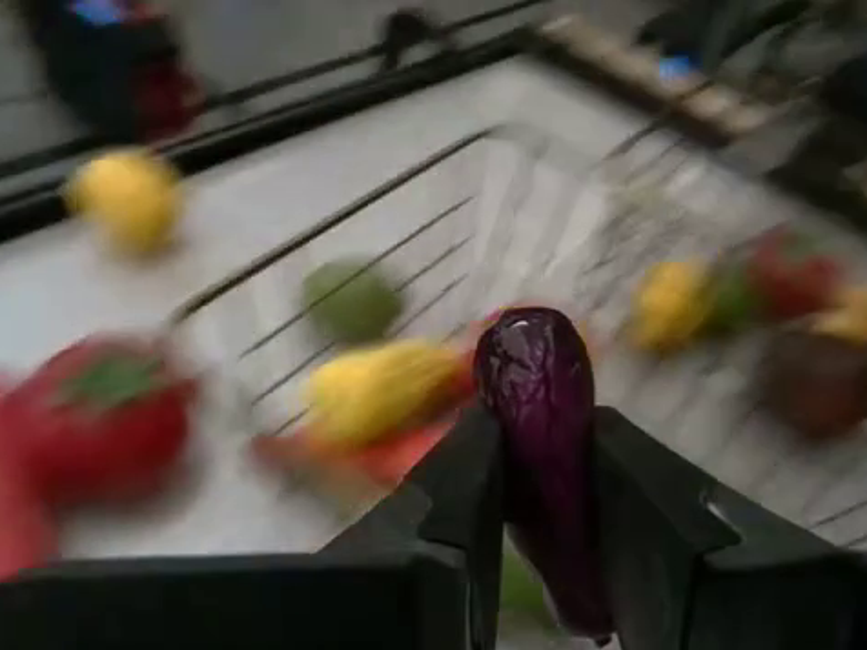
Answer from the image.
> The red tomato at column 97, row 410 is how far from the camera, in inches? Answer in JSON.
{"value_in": 9.1}
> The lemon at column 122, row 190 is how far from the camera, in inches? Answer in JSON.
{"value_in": 13.5}
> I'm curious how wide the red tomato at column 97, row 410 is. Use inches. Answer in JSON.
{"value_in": 3.0}
